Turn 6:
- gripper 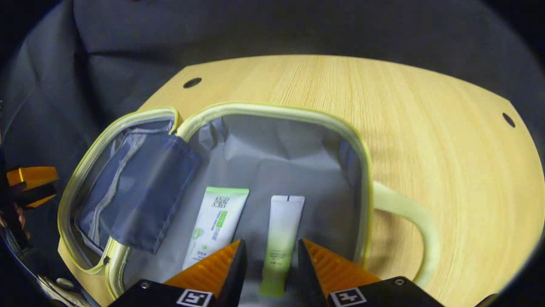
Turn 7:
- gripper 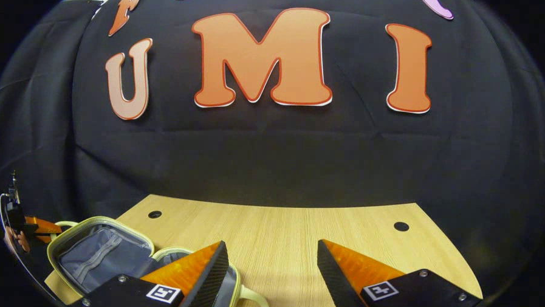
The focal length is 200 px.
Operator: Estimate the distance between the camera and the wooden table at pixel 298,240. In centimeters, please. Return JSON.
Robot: {"value_cm": 48.7}
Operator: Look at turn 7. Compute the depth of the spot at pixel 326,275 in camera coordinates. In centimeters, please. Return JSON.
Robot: {"value_cm": 11.6}
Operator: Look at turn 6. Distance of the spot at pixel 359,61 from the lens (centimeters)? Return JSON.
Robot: {"value_cm": 38.6}
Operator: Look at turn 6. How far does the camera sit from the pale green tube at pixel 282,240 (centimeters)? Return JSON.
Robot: {"value_cm": 17.4}
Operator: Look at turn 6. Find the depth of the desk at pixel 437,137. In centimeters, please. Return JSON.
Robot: {"value_cm": 23.3}
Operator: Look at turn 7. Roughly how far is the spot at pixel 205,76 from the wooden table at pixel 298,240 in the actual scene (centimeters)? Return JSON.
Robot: {"value_cm": 57.0}
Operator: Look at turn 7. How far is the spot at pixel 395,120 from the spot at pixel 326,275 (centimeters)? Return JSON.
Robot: {"value_cm": 50.1}
